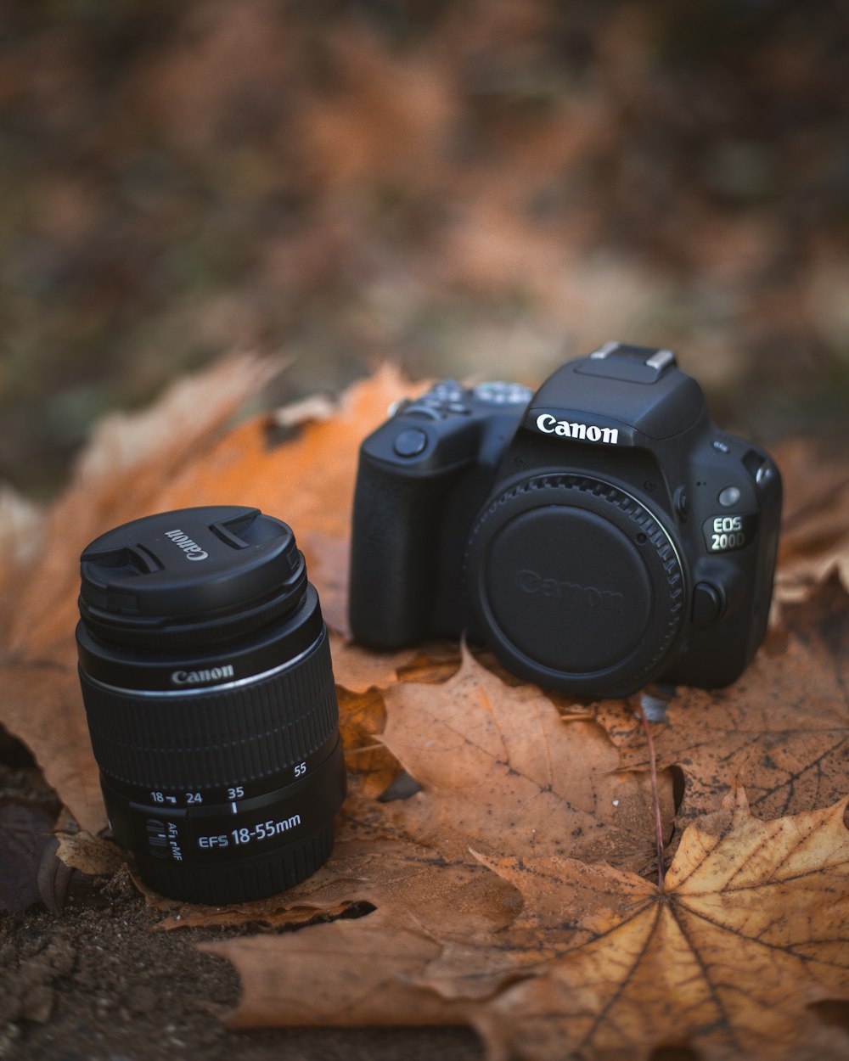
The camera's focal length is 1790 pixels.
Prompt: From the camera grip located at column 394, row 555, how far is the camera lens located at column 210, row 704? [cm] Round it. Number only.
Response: 11

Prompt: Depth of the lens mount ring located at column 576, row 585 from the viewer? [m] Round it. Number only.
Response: 0.52

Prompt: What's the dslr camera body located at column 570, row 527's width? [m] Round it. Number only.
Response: 0.12

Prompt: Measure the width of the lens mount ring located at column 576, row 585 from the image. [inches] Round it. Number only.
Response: 3

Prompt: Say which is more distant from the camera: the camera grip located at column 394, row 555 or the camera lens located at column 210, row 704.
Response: camera grip

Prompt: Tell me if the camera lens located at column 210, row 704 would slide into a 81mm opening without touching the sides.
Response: Yes.

